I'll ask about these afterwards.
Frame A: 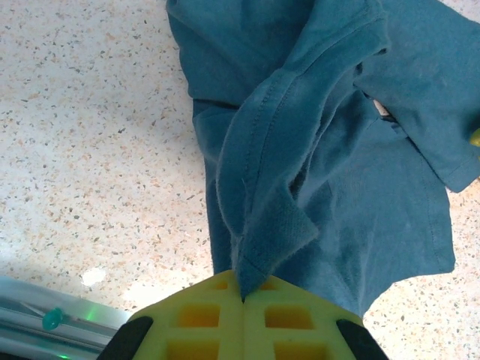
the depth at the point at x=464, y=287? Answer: The distance between the lens and the point at x=464, y=287 is 28.3 centimeters.
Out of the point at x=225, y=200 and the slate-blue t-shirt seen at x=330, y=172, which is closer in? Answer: In the depth comparison of the point at x=225, y=200 and the slate-blue t-shirt seen at x=330, y=172, the closer one is the point at x=225, y=200.
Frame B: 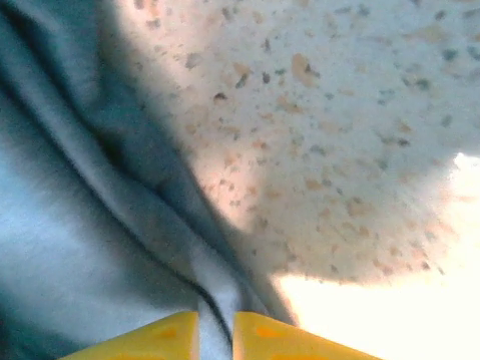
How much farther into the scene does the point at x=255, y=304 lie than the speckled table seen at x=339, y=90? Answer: The point at x=255, y=304 is more remote from the camera than the speckled table seen at x=339, y=90 by 3.2 centimeters.
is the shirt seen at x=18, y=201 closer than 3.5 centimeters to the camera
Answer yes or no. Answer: No.
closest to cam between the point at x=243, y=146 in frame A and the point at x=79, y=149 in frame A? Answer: When the point at x=243, y=146 in frame A and the point at x=79, y=149 in frame A are compared by distance to the camera, the closer is the point at x=243, y=146 in frame A.
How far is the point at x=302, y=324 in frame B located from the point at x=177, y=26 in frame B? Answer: Measured point to point, the point at x=302, y=324 in frame B and the point at x=177, y=26 in frame B are 8.2 centimeters apart.
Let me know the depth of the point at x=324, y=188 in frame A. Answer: The depth of the point at x=324, y=188 in frame A is 24.7 centimeters.
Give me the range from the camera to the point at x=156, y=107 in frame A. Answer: Along the camera's viewing axis, the point at x=156, y=107 in frame A is 24.1 centimeters out.
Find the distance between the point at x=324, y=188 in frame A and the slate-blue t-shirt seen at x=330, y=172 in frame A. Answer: The 3D distance between the point at x=324, y=188 in frame A and the slate-blue t-shirt seen at x=330, y=172 in frame A comes to 1.5 centimeters.
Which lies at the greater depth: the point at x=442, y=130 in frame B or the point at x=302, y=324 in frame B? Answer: From the camera's viewpoint, the farther of the point at x=442, y=130 in frame B and the point at x=302, y=324 in frame B is the point at x=302, y=324 in frame B.
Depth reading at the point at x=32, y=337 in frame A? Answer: From where the picture was taken, the point at x=32, y=337 in frame A is about 23.2 centimeters away.
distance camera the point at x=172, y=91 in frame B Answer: The point at x=172, y=91 in frame B sits 7.6 centimeters from the camera.
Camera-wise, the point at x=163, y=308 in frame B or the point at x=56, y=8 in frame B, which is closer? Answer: Out of the point at x=163, y=308 in frame B and the point at x=56, y=8 in frame B, closest to the camera is the point at x=56, y=8 in frame B.
